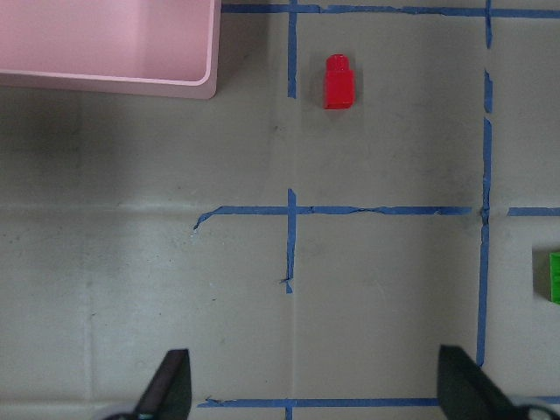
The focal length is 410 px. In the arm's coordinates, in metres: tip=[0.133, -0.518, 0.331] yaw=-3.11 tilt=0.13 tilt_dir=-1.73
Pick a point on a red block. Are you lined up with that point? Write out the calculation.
Red block: at (339, 76)
Spot straight below the gripper: (286, 262)
Gap right in the picture ≈ 0.063 m
Gap up in the picture ≈ 0.212 m
Picture right, in the arm's axes = (cos(yaw), sin(yaw)) = (cos(-3.11), sin(-3.11)) = (-1.000, -0.032)
Picture up, in the arm's axes = (-sin(yaw), cos(yaw)) = (0.032, -1.000)
Move = gap right × picture right + gap up × picture up = 0.063 × (-1.000, -0.032) + 0.212 × (0.032, -1.000) = (-0.056, -0.214) m
Target = tip + move = (0.133, -0.518) + (-0.056, -0.214) = (0.077, -0.732) m
Distance to move = √((-0.056)² + (-0.214)²) = 0.221 m
Lined up (within 0.02 m)? 0.221 ≥ 0.02, so no
